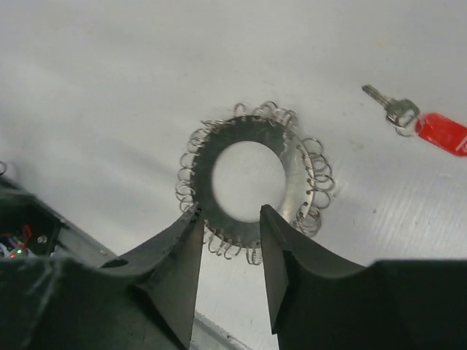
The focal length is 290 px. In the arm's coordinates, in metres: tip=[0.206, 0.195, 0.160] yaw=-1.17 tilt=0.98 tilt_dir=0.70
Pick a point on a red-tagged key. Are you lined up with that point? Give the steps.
Red-tagged key: pixel (441, 131)
Where the gripper would land if it went straight down: (293, 199)
Offset right in the image ≈ 0.124 m
Offset up in the image ≈ 0.058 m
Image right, in the arm's axes = (cos(yaw), sin(yaw)) = (cos(-1.17), sin(-1.17)) = (0.390, -0.921)
Image up, in the arm's axes = (-sin(yaw), cos(yaw)) = (0.921, 0.390)
Move = offset right × image right + offset up × image up = 0.124 × (0.390, -0.921) + 0.058 × (0.921, 0.390) = (0.102, -0.092) m
Target = tip + move = (0.206, 0.195) + (0.102, -0.092) = (0.308, 0.103) m
Length of the move = √(0.102² + (-0.092)²) = 0.137 m
Lined up (within 0.02 m)? 0.137 ≥ 0.02, so no
